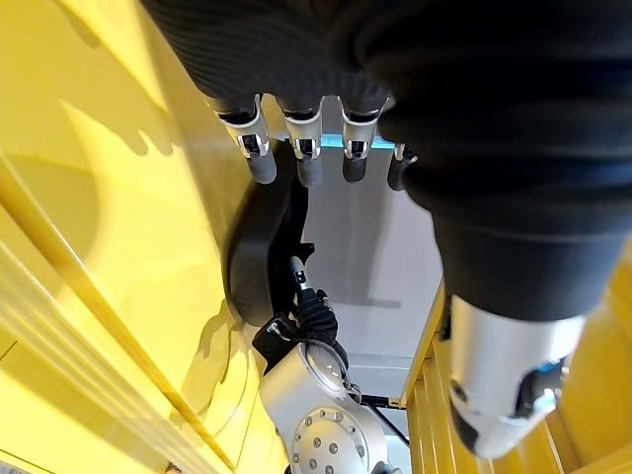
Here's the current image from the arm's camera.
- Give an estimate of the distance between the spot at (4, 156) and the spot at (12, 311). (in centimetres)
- 6.5 centimetres.
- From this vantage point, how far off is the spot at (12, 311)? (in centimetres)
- 12.6 centimetres.
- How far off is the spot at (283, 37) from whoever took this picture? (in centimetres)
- 6.6 centimetres.
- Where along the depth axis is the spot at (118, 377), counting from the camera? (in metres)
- 0.163 metres.
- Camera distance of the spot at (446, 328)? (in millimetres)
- 85 millimetres.
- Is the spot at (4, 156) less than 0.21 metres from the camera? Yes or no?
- Yes.
